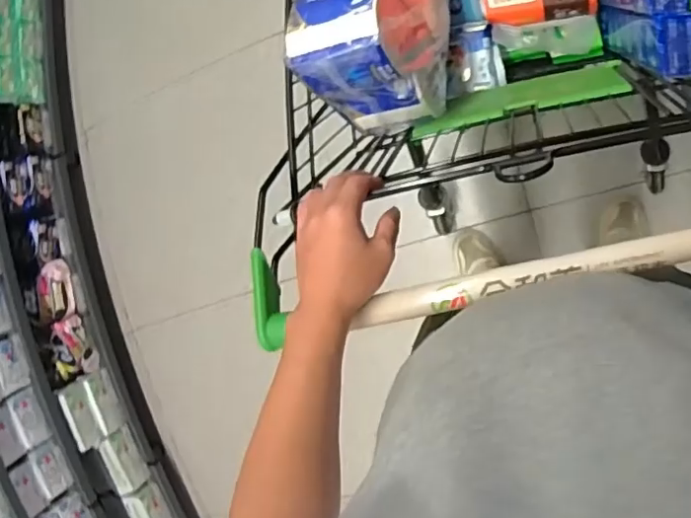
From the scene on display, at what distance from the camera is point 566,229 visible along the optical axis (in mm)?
1358

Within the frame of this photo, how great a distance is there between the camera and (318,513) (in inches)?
15.83

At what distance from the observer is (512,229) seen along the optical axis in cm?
142.2

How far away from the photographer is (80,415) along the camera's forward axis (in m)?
1.500

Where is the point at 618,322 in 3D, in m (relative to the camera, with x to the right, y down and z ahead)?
(0.158, 0.038, 0.331)

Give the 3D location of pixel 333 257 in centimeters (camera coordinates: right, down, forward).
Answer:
(-1.0, -0.1, 49.7)

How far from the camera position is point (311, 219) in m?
0.522

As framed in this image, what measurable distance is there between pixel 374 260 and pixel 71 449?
52.12 inches

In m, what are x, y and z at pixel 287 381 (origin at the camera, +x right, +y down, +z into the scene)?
(-0.047, 0.090, 0.458)

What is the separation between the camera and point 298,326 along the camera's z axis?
19.27 inches

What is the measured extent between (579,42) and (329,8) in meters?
0.452

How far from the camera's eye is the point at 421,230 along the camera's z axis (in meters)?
1.476

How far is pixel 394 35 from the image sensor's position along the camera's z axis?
0.623m

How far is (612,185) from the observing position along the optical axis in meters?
1.308
